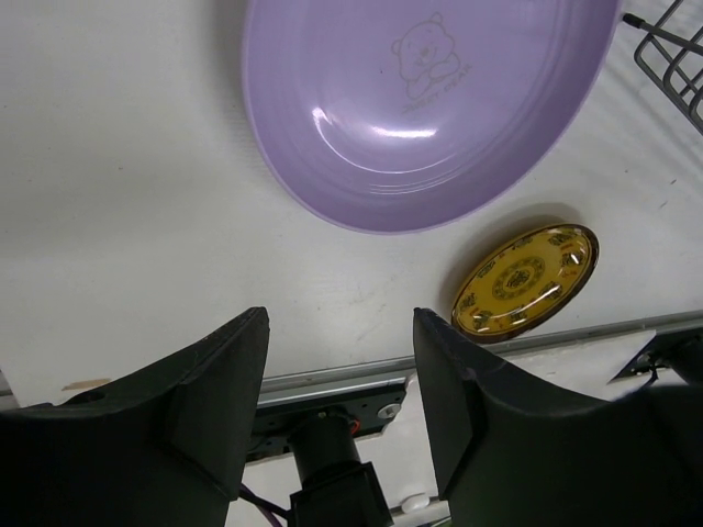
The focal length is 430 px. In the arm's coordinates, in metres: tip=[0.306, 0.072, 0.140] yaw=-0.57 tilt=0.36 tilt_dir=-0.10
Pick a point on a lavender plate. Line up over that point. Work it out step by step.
Lavender plate: pixel (399, 112)
Where the gripper would land: (282, 181)
Error right in the image: about 0.074 m
Error up in the image: about 0.016 m
Image right, in the arm's axes = (cos(yaw), sin(yaw)) = (cos(-0.57), sin(-0.57)) = (0.842, -0.540)
Image up, in the arm's axes = (-sin(yaw), cos(yaw)) = (0.540, 0.842)
Move = error right * image right + error up * image up = 0.074 * (0.842, -0.540) + 0.016 * (0.540, 0.842) = (0.071, -0.026) m
Goal = tip + move = (0.306, 0.072) + (0.071, -0.026) = (0.377, 0.046) m
Length of the move = sqrt(0.071^2 + (-0.026)^2) = 0.076 m
Lined up before the move (within 0.02 m)? 0.076 >= 0.02, so no
